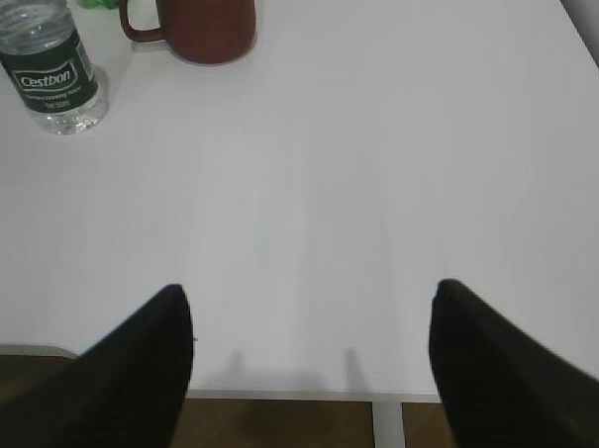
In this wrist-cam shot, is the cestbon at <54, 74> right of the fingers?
nope
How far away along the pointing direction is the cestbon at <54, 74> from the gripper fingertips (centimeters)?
24.9 cm.
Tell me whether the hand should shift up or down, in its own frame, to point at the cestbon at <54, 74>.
Up.
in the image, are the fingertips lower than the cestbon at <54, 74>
Yep.
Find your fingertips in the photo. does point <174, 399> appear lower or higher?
Lower.
